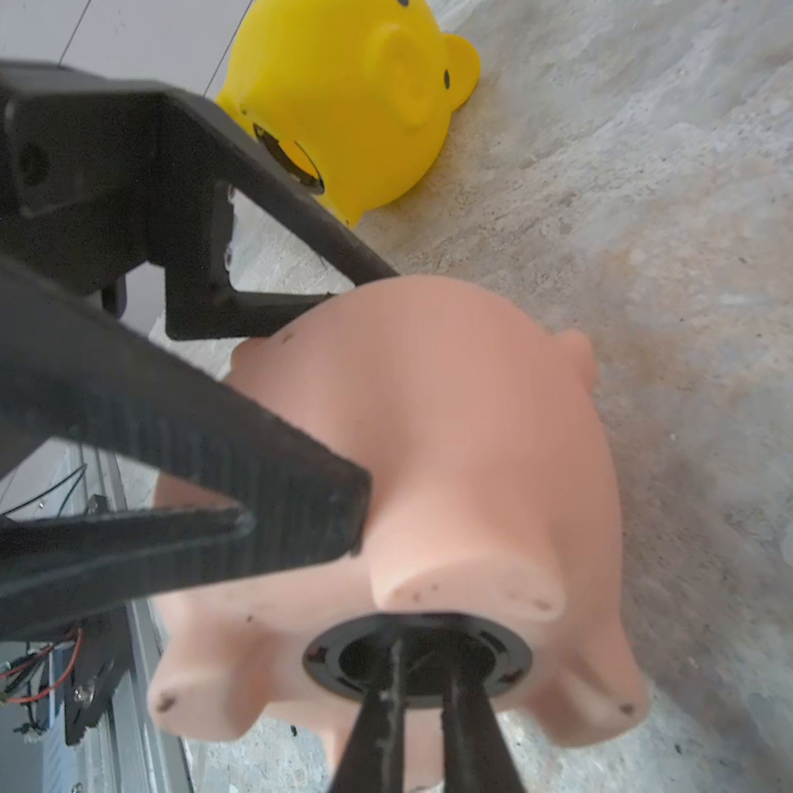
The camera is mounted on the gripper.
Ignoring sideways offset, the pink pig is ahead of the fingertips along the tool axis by 1.6 cm.
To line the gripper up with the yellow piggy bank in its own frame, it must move 10.8 cm up.
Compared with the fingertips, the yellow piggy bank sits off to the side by 3.6 cm left.
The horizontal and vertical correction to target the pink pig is 0.2 cm left and 5.3 cm up.
